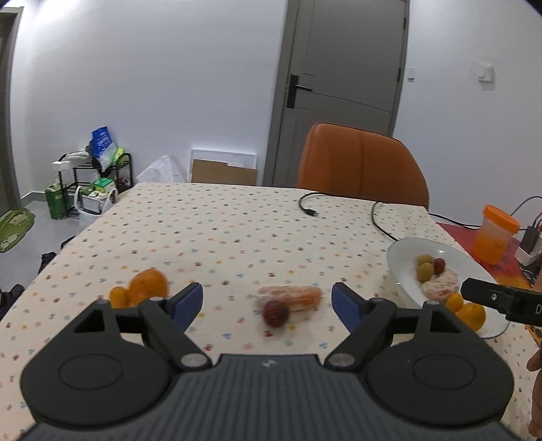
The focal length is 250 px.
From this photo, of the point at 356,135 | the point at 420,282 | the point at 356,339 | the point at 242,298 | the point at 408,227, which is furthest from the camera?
the point at 356,135

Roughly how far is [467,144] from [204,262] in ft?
4.110

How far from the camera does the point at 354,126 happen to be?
158.9 cm

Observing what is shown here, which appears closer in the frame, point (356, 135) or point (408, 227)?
point (408, 227)

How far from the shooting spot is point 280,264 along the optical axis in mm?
318

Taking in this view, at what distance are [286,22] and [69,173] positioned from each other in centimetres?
198.1

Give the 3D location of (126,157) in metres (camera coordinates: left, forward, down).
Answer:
(1.033, 1.574, -0.498)

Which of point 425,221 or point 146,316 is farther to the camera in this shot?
point 425,221

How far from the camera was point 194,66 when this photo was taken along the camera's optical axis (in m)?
1.368

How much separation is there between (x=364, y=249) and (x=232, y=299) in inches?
8.90

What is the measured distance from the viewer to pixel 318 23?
1.245 meters

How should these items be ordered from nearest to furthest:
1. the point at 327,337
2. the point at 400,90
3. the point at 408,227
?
the point at 327,337 < the point at 408,227 < the point at 400,90

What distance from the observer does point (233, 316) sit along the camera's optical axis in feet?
0.767

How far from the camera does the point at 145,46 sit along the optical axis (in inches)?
49.40

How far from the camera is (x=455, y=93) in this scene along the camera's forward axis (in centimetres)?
90.4

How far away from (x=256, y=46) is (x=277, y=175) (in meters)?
0.914

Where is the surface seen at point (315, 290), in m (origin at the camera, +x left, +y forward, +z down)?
(-0.048, 0.255, 0.067)

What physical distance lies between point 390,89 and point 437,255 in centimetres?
162.1

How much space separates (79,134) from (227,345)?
7.008 ft

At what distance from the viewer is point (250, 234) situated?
1.214 feet

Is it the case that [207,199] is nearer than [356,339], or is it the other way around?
[356,339]

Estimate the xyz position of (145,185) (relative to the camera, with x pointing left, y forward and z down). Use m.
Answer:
(0.270, 0.498, -0.090)

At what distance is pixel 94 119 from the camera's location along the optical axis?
4.786 ft
